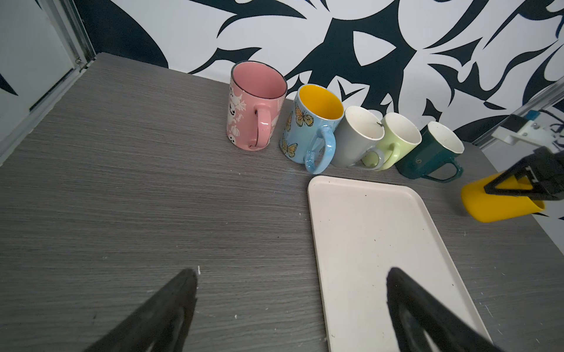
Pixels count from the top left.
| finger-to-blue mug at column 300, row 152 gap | 272 mm |
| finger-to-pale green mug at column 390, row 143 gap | 356 mm |
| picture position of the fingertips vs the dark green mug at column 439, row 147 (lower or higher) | Lower |
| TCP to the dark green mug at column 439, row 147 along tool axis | 302 mm |
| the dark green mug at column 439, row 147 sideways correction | Right 299 mm |
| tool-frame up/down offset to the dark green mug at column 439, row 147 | Down 51 mm |
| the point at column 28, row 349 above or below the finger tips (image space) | Below |
